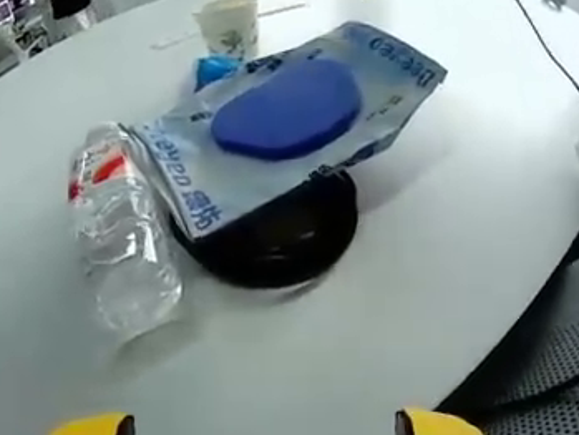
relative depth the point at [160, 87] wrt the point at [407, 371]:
231 mm
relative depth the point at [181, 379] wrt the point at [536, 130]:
-125 mm
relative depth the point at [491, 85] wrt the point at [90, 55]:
-230 mm
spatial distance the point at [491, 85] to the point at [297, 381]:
375 mm
